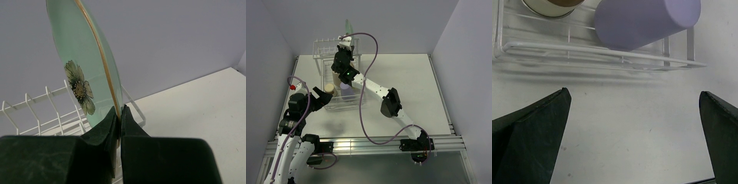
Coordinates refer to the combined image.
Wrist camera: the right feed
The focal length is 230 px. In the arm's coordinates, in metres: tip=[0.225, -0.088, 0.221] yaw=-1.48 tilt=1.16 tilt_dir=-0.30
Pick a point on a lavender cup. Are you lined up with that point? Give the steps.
Lavender cup: at (650, 12)
Spot straight below the gripper: (535, 94)
Error right in the image ≈ 0.068 m
Error up in the image ≈ 0.089 m
Image right, in the arm's axes = (cos(yaw), sin(yaw)) = (cos(-1.48), sin(-1.48)) = (0.091, -0.996)
Image up, in the arm's axes = (-sin(yaw), cos(yaw)) = (0.996, 0.091)
Move = error right · image right + error up · image up = 0.068 · (0.091, -0.996) + 0.089 · (0.996, 0.091) = (0.095, -0.060) m
Target = tip + move = (0.225, -0.088) + (0.095, -0.060) = (0.320, -0.148) m
Length of the move = √(0.095² + (-0.060)²) = 0.112 m
Lined up (within 0.02 m)? 0.112 ≥ 0.02, so no
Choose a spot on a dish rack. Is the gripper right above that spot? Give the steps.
Dish rack: at (597, 50)
Spot straight below the gripper: (535, 94)
Error right in the image ≈ 0.013 m
Error up in the image ≈ 0.041 m
Image right, in the arm's axes = (cos(yaw), sin(yaw)) = (cos(-1.48), sin(-1.48)) = (0.091, -0.996)
Image up, in the arm's axes = (-sin(yaw), cos(yaw)) = (0.996, 0.091)
Move = error right · image right + error up · image up = 0.013 · (0.091, -0.996) + 0.041 · (0.996, 0.091) = (0.042, -0.009) m
Target = tip + move = (0.225, -0.088) + (0.042, -0.009) = (0.267, -0.097) m
Length of the move = √(0.042² + (-0.009)²) = 0.043 m
Lined up (within 0.02 m)? 0.043 ≥ 0.02, so no
